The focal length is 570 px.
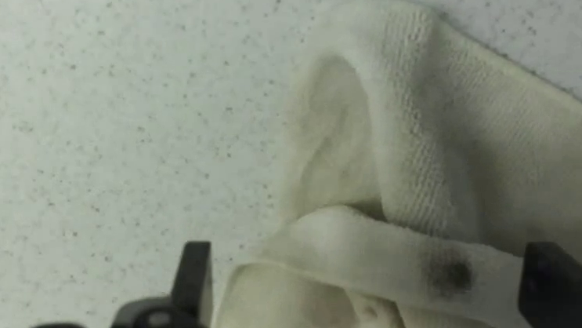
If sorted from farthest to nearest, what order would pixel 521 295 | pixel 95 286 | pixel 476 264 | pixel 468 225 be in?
1. pixel 95 286
2. pixel 468 225
3. pixel 476 264
4. pixel 521 295

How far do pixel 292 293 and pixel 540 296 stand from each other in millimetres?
119

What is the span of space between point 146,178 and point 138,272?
46 mm

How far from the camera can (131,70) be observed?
23.6 cm

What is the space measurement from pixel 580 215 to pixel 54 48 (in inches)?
8.77

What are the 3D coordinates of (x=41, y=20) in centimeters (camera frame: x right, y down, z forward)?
(-10.4, -5.9, 23.5)

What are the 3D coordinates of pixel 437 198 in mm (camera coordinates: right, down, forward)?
(49, 12, 198)

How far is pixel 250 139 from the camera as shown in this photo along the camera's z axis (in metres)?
0.24

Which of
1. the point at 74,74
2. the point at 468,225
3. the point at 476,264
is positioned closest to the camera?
the point at 476,264

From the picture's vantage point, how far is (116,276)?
26.1 centimetres

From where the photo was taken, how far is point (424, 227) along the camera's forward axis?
0.647ft

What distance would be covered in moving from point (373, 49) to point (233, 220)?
97 mm

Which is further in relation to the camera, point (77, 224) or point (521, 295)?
point (77, 224)

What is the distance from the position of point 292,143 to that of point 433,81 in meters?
0.06

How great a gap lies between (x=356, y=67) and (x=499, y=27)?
60 millimetres

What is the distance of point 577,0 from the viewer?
213 millimetres

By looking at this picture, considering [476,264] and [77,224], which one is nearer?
[476,264]

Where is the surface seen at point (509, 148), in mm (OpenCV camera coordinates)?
(83, -6, 227)

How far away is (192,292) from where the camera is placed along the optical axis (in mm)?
125

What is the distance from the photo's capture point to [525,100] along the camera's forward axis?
0.727 feet

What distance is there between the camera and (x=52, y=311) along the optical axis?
27.0 centimetres

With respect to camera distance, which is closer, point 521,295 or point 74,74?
point 521,295

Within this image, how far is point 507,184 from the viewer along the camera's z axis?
0.23 metres
